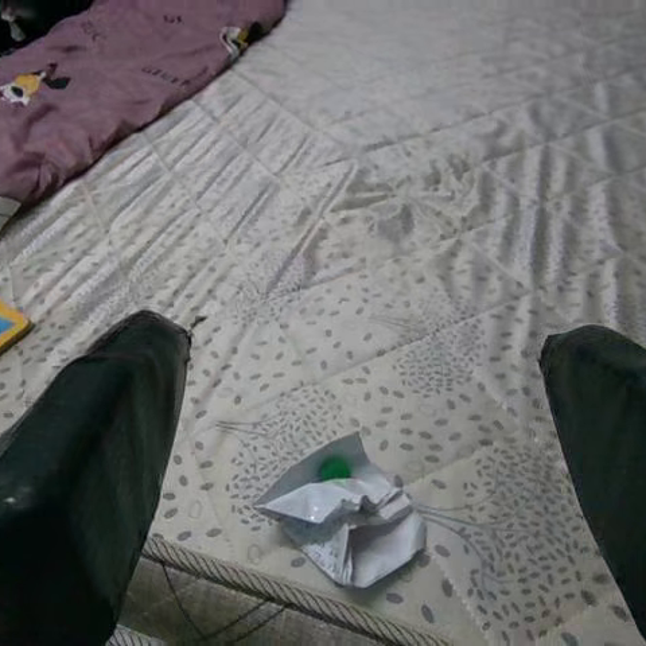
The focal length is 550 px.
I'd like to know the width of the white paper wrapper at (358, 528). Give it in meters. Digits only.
0.075

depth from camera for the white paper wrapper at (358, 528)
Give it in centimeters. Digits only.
29.2

